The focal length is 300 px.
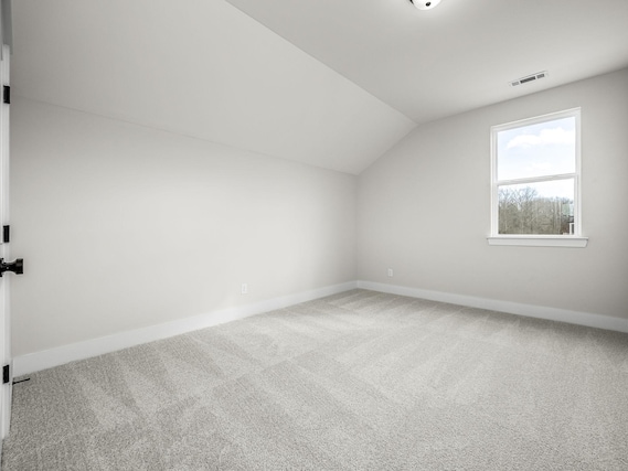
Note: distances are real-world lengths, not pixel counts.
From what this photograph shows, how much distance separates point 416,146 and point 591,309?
3030 millimetres

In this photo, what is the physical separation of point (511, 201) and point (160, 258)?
429 cm

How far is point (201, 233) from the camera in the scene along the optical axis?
339cm

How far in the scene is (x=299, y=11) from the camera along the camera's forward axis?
7.48 ft

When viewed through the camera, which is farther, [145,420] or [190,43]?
[190,43]

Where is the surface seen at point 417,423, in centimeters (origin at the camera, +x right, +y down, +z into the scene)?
(60, 107, 167)

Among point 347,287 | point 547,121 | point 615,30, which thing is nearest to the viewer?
point 615,30

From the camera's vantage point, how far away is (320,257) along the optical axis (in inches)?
189

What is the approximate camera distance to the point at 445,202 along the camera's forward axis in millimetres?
4293

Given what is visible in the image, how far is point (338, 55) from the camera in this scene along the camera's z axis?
285cm

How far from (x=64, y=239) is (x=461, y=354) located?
353 centimetres

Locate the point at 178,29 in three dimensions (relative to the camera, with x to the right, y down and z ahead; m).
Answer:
(-1.03, -1.56, 2.27)

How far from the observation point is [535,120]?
357 centimetres

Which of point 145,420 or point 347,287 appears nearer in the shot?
point 145,420

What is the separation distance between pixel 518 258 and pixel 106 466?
431cm

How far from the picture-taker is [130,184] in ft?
9.46

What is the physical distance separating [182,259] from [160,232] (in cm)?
37

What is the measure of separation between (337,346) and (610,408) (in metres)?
1.89

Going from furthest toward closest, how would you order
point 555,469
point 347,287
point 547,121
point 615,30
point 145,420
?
1. point 347,287
2. point 547,121
3. point 615,30
4. point 145,420
5. point 555,469

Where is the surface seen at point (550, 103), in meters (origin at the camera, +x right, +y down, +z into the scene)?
(2.81, -1.57, 3.41)

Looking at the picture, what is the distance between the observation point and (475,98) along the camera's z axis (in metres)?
3.67

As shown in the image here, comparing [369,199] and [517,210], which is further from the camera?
[369,199]

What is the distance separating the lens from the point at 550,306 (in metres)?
3.46
